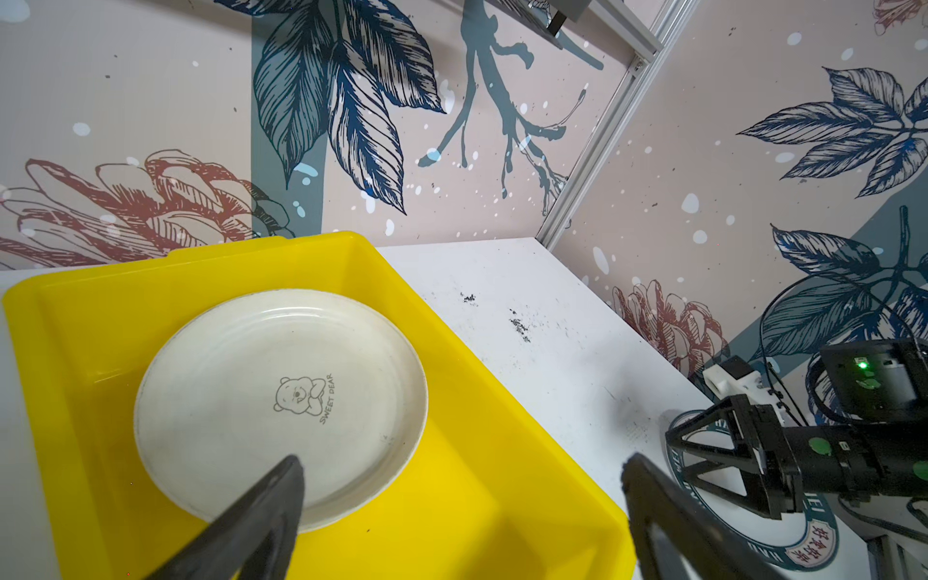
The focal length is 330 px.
Q: Tell me how much farther the gripper must advance to line up with the yellow bin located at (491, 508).
A: Roughly 11.7 centimetres
Q: Is 44 centimetres more than the distance from the fingertips to the thin-rimmed white plate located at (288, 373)?
A: Yep
Q: Please say whether the yellow bin lies to the right of the robot's hand.
A: Yep
